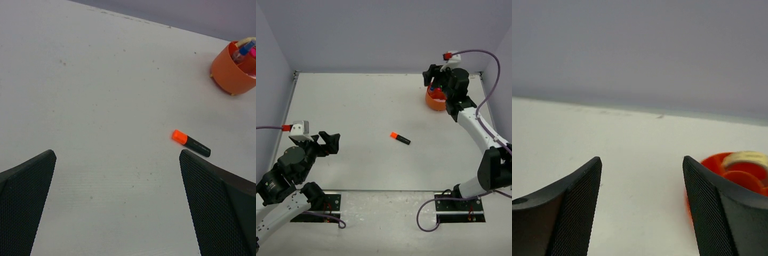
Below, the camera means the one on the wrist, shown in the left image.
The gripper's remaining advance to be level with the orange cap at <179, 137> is 0.231 m.
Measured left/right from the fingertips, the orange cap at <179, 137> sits 0.136 m right.
